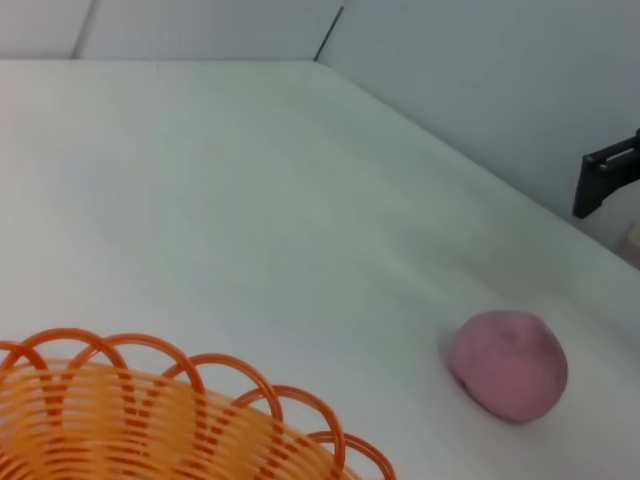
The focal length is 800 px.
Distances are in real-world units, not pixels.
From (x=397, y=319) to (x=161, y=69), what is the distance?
0.989 ft

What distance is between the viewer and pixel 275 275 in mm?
452

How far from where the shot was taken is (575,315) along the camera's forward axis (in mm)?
616

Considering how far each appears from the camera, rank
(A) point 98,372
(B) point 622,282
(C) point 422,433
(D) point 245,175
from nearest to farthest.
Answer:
(A) point 98,372 → (C) point 422,433 → (D) point 245,175 → (B) point 622,282

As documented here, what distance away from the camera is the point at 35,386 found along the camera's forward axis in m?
0.271

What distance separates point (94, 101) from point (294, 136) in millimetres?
180

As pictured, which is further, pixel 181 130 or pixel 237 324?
pixel 181 130

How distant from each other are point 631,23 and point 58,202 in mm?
579

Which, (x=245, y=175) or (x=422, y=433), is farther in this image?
(x=245, y=175)

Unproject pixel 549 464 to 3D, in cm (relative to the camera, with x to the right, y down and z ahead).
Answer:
(11.7, 11.5, 42.4)

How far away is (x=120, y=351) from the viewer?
33.4 cm

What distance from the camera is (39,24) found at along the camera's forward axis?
526 mm

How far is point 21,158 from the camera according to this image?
427 mm

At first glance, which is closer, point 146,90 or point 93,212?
point 93,212

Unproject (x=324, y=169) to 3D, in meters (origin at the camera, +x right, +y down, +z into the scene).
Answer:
(0.004, -0.054, 0.624)

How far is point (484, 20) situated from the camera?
32.41 inches

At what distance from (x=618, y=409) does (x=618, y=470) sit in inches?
2.78

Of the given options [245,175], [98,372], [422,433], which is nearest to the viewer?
[98,372]

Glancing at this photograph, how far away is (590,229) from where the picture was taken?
2.723 feet

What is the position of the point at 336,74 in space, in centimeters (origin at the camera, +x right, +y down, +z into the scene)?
(1.8, -18.4, 89.2)

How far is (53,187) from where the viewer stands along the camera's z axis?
0.418m

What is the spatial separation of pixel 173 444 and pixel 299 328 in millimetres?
142
